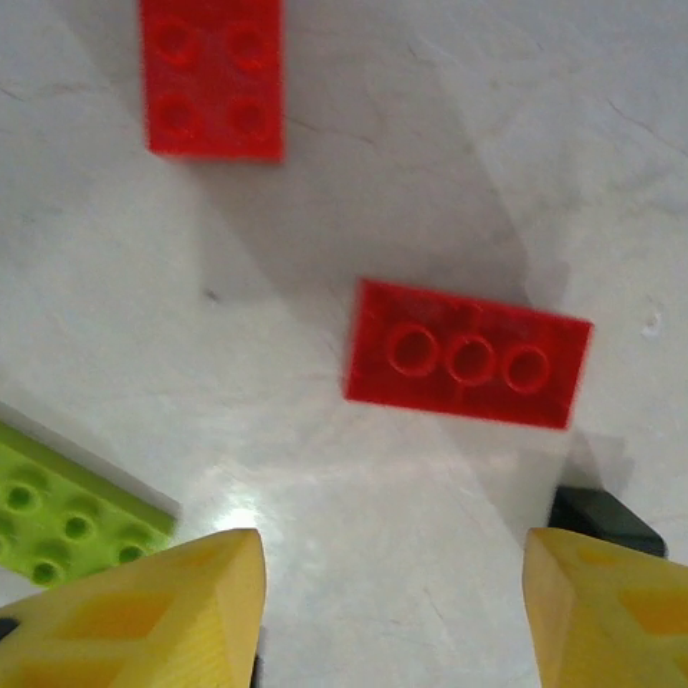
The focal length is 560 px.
left or right from the fingertips to the red lego located at (430,350)	right
the lime-green brick sideways distance from gripper	left: 4 inches
fingertip approach offset of the lime-green brick	2 inches
